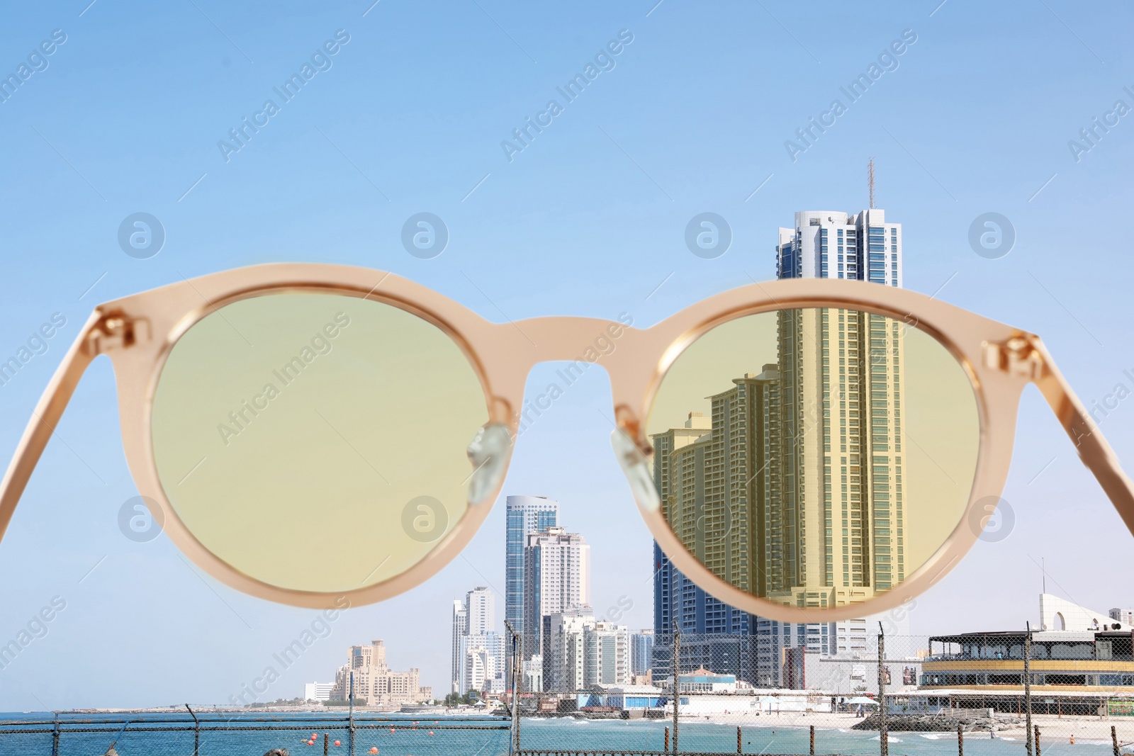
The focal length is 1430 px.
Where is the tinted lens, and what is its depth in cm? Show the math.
Position in the image: (315, 436)
Opposite edges: (152, 421), (465, 453)
Size in pixels = √((465 − 152)² + (453 − 421)²) = 315 px
Actual size ≈ 4.7 cm
Depth = focal length × actual size ÷ size in pixels = 1430 × 4.7 ÷ 315 = 21.3 cm
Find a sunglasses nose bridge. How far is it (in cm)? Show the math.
Position in the image: (553, 348)
Opposite edges: (489, 366), (641, 331)
Size in pixels = √((641 − 489)² + (366 − 331)²) = 156 px
Actual size ≈ 2.4 cm
Depth = focal length × actual size ÷ size in pixels = 1430 × 2.4 ÷ 156 = 22.0 cm
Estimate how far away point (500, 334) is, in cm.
21.6
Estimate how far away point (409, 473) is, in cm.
21.7
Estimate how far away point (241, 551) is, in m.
0.207
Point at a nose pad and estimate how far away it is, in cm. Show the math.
Position in the image: (636, 470)
Opposite edges: (616, 429), (655, 510)
Size in pixels = √((655 − 616)² + (510 − 429)²) = 90 px
Actual size ≈ 1.4 cm
Depth = focal length × actual size ÷ size in pixels = 1430 × 1.4 ÷ 90 = 22.2 cm
